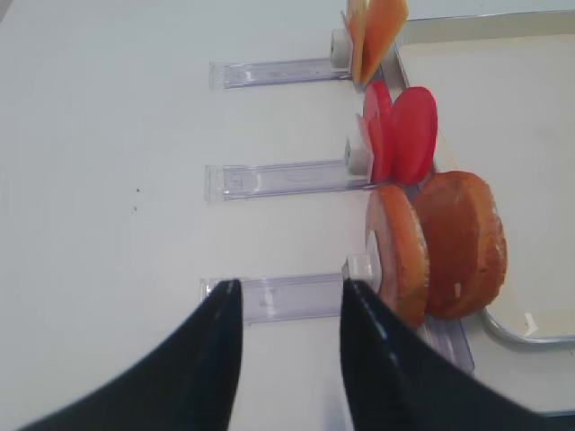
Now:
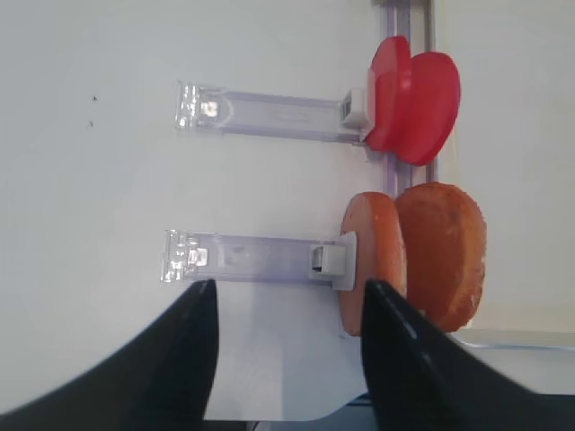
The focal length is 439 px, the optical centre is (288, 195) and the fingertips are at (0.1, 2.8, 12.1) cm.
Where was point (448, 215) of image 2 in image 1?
[452, 187]
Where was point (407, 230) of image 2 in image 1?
[423, 220]
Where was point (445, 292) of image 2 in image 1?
[469, 251]
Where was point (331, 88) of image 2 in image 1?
[335, 153]
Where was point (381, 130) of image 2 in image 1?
[378, 156]
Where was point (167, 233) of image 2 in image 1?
[202, 281]
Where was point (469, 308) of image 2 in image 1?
[498, 259]
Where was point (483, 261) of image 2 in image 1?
[496, 213]
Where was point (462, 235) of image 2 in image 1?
[467, 194]
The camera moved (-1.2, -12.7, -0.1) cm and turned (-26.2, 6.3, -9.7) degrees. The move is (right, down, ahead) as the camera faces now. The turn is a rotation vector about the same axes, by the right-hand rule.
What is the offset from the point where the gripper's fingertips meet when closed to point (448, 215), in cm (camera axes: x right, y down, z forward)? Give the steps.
In image 1: (452, 187)
Lens distortion: small
Without the rotation = (452, 187) rotated by (26.2, -6.3, 9.7) degrees = (429, 2)
Shift in y = 2 - 215 = -213 px
Pixels from centre = 2 - 195 = -193 px
Depth = (focal length * move down - pixels from centre * move ahead) / shift = (439 * (-12.7) - (-193) * (-0.1)) / (-213) = (-5575.3 - 19.3) / (-213) = -5594.6 / (-213) = 26.3 cm
Right of the camera = (x - centre x) * depth / focal length = (448 - 288) * 26.3 / 439 = 9.6 cm
Down from the camera = (y - centre y) * depth / focal length = (215 - 195) * 26.3 / 439 = 1.2 cm
From the fingertips = (right, down, depth) - fingertips = (9.6, 1.2, 26.3) - (0.1, 2.8, 12.1) = (9.5, -1.6, 14.2) cm
Is that point where the fingertips would close? no
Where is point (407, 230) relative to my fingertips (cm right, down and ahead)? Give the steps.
In image 1: (423, 220)
Lens distortion: small
Without the rotation = (423, 220) rotated by (26.2, -6.3, 9.7) degrees = (390, 33)
Shift in y = 33 - 230 = -197 px
Pixels from centre = 33 - 195 = -162 px
Depth = (focal length * move down - pixels from centre * move ahead) / shift = (439 * (-12.7) - (-162) * (-0.1)) / (-197) = (-5575.3 - 16.2) / (-197) = -5591.5 / (-197) = 28.4 cm
Right of the camera = (x - centre x) * depth / focal length = (407 - 288) * 28.4 / 439 = 7.7 cm
Down from the camera = (y - centre y) * depth / focal length = (230 - 195) * 28.4 / 439 = 2.3 cm
From the fingertips = (right, down, depth) - fingertips = (7.7, 2.3, 28.4) - (0.1, 2.8, 12.1) = (7.6, -0.5, 16.3) cm
Is that point where the fingertips would close? no
